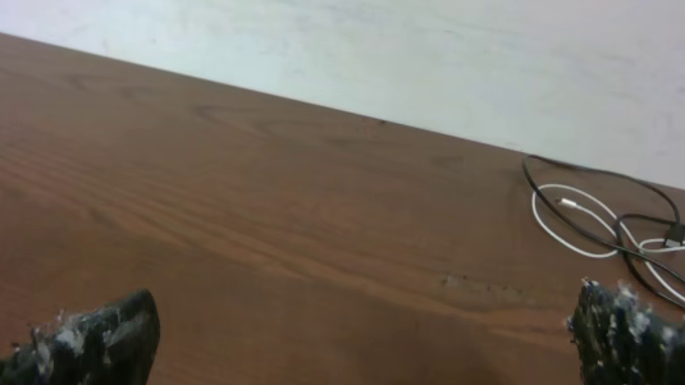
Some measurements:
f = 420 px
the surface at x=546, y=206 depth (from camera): 0.475m.
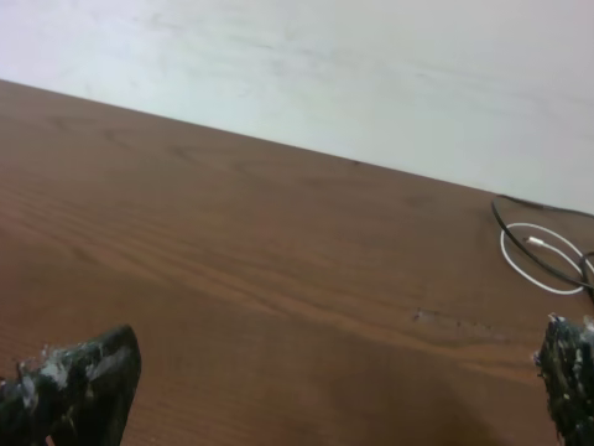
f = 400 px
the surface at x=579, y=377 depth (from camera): 0.076m.
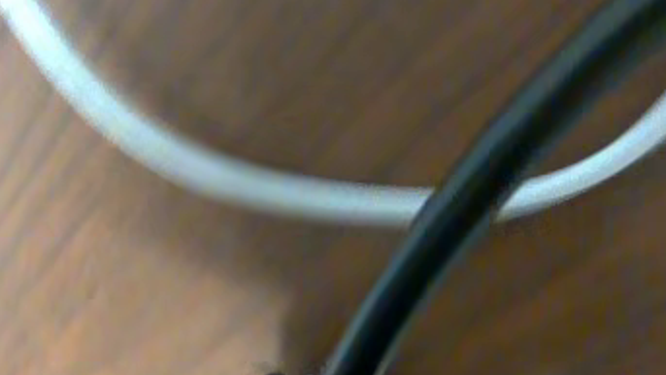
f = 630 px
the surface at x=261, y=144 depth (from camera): 0.094m.
